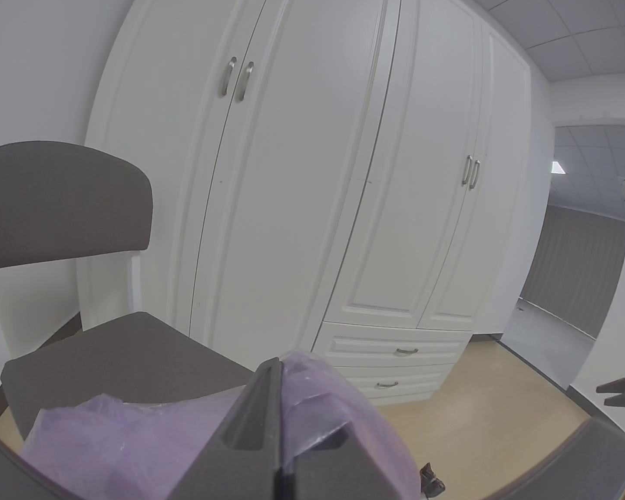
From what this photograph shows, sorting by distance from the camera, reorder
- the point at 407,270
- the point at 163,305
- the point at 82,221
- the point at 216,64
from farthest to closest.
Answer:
1. the point at 407,270
2. the point at 163,305
3. the point at 216,64
4. the point at 82,221

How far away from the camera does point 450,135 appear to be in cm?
64.3

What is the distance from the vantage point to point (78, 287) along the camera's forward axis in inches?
18.56

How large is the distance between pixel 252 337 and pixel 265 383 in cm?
64.6

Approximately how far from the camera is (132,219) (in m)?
0.390

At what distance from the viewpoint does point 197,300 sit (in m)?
0.583

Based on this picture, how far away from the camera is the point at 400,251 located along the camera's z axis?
2.308 ft

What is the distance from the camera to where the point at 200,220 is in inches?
20.87

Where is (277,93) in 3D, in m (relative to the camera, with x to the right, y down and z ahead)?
(-0.079, -0.396, 0.494)

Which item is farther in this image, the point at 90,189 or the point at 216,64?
the point at 216,64

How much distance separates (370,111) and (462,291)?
0.762 meters

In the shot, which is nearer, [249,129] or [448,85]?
[249,129]

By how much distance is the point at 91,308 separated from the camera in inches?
19.55

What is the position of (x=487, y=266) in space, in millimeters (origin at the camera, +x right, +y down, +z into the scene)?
(756, 71, 847)

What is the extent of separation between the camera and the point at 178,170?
0.483 m

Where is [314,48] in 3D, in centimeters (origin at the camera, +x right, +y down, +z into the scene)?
(2.2, -53.8, 48.0)

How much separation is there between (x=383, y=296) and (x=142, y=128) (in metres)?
0.863

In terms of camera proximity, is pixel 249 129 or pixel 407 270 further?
pixel 407 270

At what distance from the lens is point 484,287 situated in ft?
2.876

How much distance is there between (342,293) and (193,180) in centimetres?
53.0

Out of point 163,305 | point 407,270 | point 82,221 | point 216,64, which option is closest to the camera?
point 82,221

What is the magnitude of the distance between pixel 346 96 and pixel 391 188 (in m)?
0.288

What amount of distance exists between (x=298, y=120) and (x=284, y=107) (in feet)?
0.160
